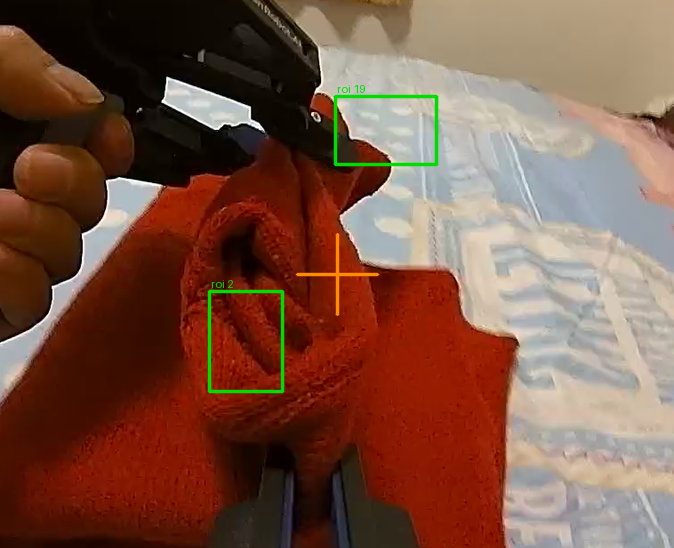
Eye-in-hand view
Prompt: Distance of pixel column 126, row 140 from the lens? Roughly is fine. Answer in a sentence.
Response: The z-distance from the camera to pixel column 126, row 140 is 15 centimeters.

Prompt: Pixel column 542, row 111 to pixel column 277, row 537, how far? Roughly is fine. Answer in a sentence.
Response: The distance separating pixel column 542, row 111 and pixel column 277, row 537 is roughly 104 centimeters.

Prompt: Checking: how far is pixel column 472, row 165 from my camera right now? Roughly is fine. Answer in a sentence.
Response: By my estimate, pixel column 472, row 165 is 60 centimeters from the camera.

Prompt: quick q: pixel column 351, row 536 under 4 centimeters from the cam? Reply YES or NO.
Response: NO

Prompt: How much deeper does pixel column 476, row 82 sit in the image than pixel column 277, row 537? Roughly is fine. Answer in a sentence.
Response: The depth gap between pixel column 277, row 537 and the farther pixel column 476, row 82 is 105 centimeters.

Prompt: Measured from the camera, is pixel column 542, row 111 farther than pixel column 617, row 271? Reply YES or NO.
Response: YES

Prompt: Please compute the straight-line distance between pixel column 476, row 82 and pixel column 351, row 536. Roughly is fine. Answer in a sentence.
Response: Pixel column 476, row 82 and pixel column 351, row 536 sit about 119 centimeters from each other.

